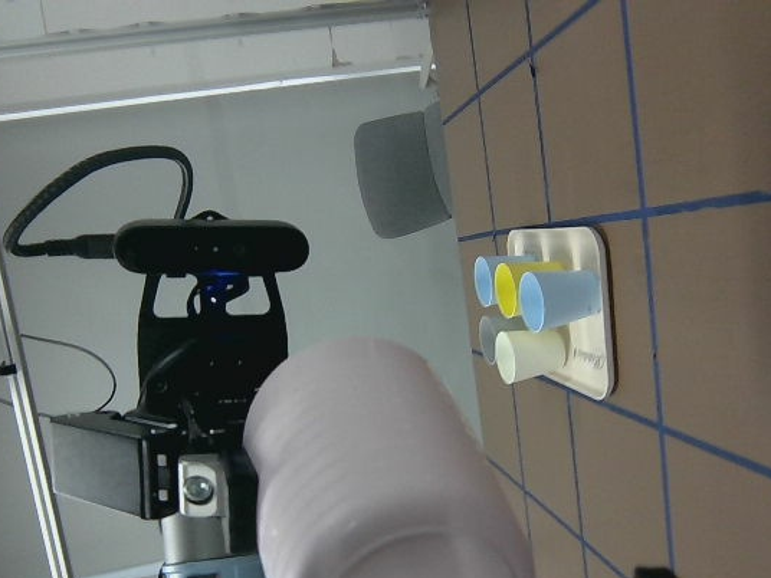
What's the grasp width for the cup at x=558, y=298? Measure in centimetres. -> 6.6 centimetres or so.
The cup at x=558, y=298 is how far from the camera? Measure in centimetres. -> Depth: 81.7 centimetres.
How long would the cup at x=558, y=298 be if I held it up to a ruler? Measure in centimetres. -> Approximately 10.0 centimetres.
